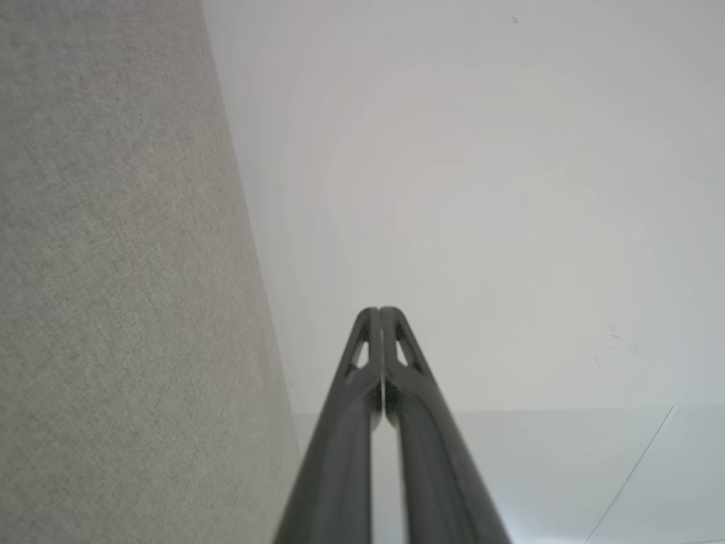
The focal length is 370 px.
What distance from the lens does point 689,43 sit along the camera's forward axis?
42.3 cm

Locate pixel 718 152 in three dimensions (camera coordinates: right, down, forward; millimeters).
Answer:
(492, -167, 469)

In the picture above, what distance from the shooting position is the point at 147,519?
20.8 cm

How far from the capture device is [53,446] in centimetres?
15.7

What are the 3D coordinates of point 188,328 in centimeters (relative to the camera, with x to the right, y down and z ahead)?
(-12.0, 3.9, 26.1)

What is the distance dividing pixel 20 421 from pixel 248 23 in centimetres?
50.9

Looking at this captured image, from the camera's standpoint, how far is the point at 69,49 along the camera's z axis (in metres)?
0.174

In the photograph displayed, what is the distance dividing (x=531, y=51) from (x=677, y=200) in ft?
1.011

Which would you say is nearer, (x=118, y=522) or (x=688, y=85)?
(x=118, y=522)

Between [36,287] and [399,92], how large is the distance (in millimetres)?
458

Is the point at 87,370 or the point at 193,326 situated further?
the point at 193,326

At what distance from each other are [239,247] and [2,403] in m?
0.242

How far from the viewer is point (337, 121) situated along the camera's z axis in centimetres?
52.2

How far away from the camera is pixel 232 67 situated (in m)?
0.516

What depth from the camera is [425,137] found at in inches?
20.29

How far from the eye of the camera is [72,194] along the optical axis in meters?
0.173

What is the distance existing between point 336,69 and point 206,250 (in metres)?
0.331

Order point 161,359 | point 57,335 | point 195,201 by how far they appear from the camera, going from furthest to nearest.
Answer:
point 195,201 > point 161,359 > point 57,335

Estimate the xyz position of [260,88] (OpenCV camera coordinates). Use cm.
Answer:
(-13.7, -25.0, 52.0)

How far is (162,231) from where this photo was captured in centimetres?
23.9

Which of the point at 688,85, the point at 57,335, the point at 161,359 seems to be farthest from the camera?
the point at 688,85

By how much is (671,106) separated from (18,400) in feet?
2.229

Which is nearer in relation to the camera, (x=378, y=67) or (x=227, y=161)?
(x=227, y=161)
